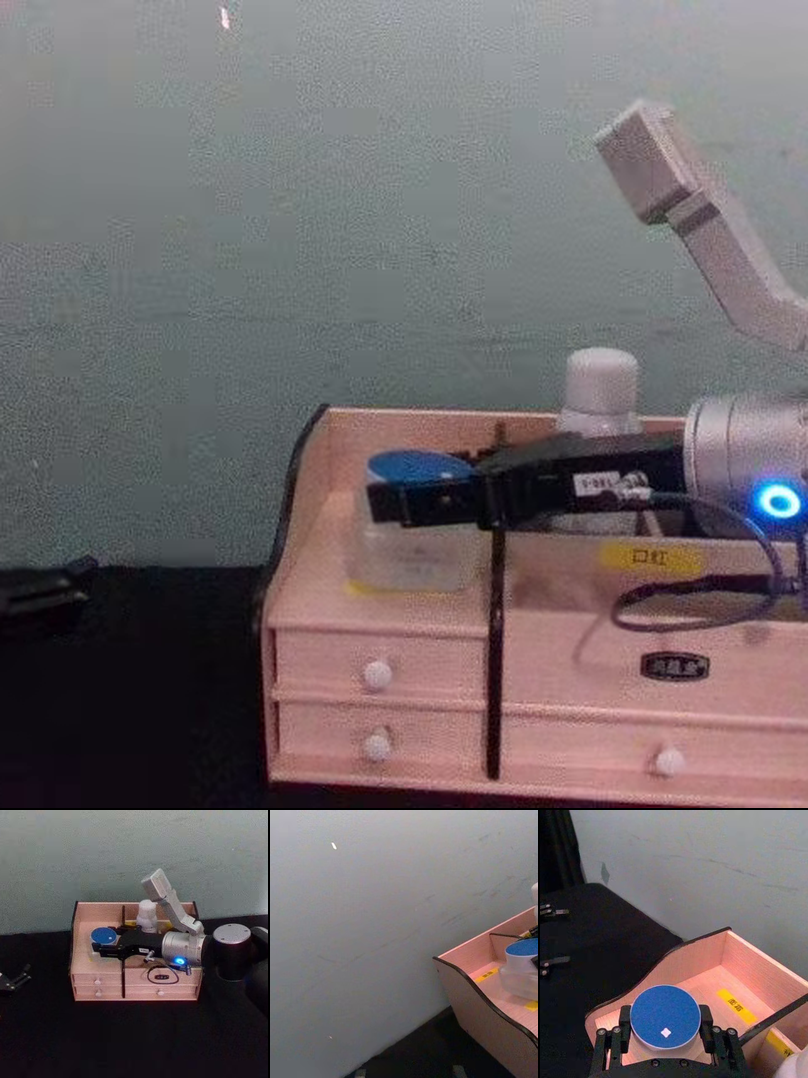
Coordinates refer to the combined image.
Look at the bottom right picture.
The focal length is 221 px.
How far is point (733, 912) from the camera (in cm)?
34.2
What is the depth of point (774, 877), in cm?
26.7
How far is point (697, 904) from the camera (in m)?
0.40
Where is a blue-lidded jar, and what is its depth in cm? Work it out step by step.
Location: (665, 1016)
Endpoints: (630, 1017), (700, 1017)
Size in pixels = 700 − 630 = 70 px
Physical size ≈ 4.6 cm
Depth = focal length × physical size ÷ size in pixels = 221 × 4.6 ÷ 70 = 14.5 cm
